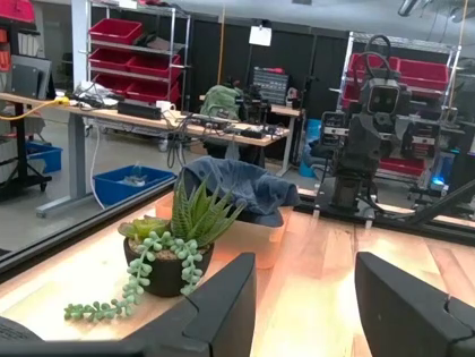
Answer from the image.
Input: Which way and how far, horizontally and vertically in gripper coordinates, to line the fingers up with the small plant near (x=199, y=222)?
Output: 3.7 in left and 3.9 in down
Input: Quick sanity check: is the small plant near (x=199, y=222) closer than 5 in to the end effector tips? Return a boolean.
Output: false
